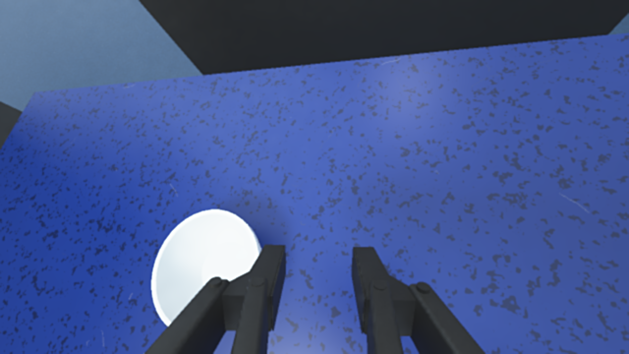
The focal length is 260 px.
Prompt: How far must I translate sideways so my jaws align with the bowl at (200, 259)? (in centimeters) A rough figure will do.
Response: 10 left

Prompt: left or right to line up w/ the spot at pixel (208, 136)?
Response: left

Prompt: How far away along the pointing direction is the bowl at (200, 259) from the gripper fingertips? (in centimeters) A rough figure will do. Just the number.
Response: 8

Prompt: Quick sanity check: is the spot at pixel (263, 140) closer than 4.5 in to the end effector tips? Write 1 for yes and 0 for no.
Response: 0

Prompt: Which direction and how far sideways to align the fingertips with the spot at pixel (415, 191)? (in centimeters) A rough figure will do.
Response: 7 right

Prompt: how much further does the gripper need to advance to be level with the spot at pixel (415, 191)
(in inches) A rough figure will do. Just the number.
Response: 3

